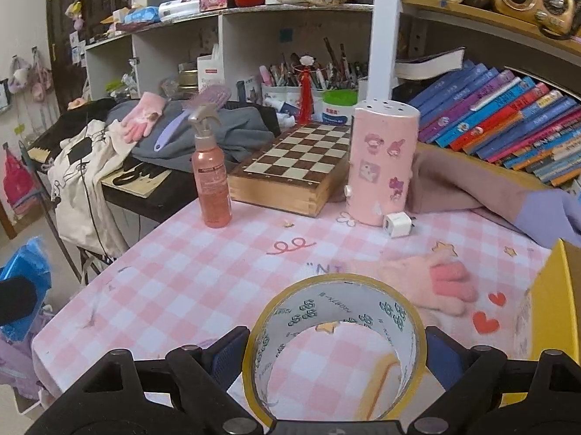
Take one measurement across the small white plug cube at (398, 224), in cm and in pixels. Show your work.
Physical size ≈ 4.1 cm
Edges: (383, 227), (412, 222)
Size in the image = sqrt((412 - 383)^2 + (227 - 222)^2) = 29 px
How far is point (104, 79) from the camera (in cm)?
92.7
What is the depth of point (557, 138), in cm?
47.7
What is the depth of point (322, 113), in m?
0.664
